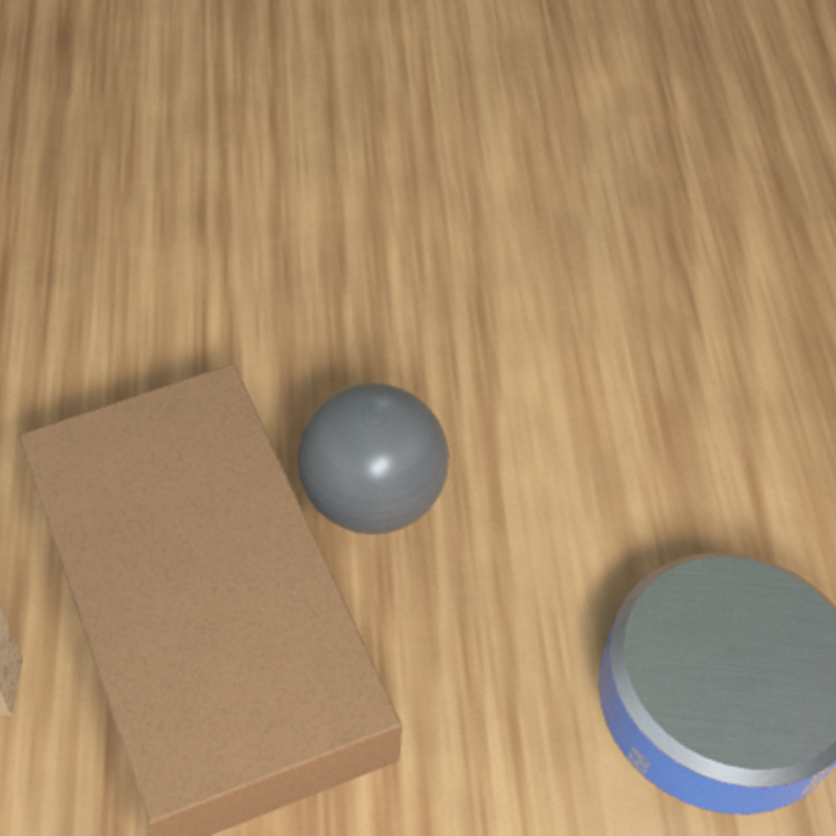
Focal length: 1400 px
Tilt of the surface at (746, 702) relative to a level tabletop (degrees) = 0
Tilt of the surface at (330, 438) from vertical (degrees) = 53
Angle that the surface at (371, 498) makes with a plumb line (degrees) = 26
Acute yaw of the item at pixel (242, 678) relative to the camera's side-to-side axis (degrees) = 66
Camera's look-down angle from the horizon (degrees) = 55
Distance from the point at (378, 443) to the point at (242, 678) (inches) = 4
